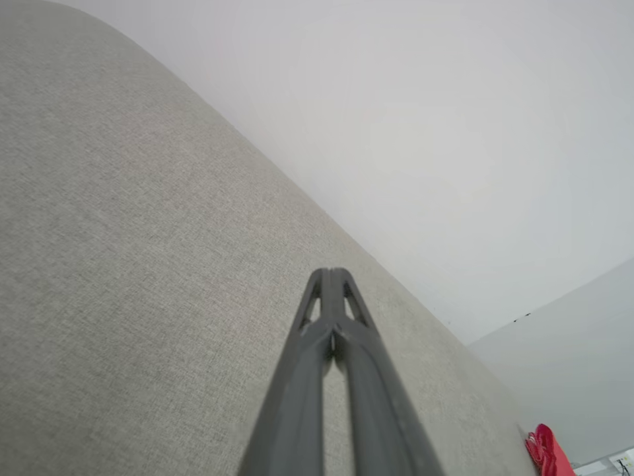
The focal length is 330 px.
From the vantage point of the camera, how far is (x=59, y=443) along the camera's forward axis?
149 mm

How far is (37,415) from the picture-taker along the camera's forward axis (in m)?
0.149

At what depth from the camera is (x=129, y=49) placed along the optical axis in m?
0.402

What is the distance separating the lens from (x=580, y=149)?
0.585 m

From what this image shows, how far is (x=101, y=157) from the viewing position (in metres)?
0.253

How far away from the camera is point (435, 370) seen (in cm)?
40.7

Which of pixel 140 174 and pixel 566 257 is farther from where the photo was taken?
pixel 566 257

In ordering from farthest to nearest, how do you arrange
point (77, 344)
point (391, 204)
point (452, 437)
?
point (391, 204)
point (452, 437)
point (77, 344)

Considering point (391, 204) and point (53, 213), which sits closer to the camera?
point (53, 213)

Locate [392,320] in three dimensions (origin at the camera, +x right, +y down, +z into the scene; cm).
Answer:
(9.5, 10.2, 40.7)

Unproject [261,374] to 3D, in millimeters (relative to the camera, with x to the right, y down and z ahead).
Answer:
(-38, 95, 232)

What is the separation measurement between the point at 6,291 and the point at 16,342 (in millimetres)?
27

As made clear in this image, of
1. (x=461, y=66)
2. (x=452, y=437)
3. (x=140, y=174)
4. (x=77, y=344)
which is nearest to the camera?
(x=77, y=344)

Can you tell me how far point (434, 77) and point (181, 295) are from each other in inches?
21.54

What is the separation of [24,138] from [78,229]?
7.9 cm

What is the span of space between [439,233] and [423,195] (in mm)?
104

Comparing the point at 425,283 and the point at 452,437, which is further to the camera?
the point at 425,283

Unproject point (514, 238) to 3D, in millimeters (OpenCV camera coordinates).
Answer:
(447, 0, 710)

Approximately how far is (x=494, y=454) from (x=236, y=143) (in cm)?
51.2

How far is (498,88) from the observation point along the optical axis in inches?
21.60

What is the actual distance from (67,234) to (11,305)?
0.171 ft

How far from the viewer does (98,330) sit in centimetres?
18.1

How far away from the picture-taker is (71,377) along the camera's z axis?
16.3cm
